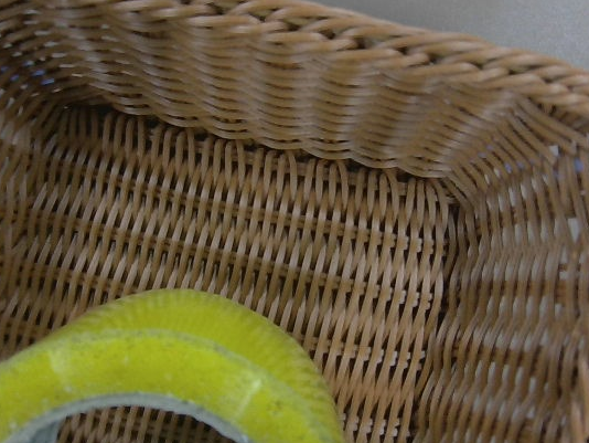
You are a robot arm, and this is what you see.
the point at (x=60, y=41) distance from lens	0.17m
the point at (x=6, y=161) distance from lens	0.20m
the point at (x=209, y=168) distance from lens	0.21m
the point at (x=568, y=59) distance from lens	0.23m
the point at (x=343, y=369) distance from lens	0.20m
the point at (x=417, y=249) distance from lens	0.21m
